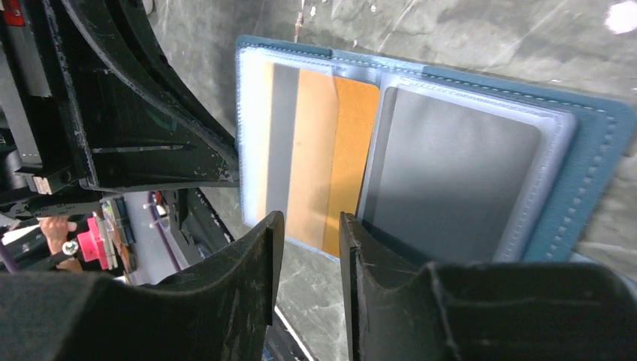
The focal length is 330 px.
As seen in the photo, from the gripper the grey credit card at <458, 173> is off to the right.
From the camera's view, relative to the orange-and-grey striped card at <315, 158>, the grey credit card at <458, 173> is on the right.
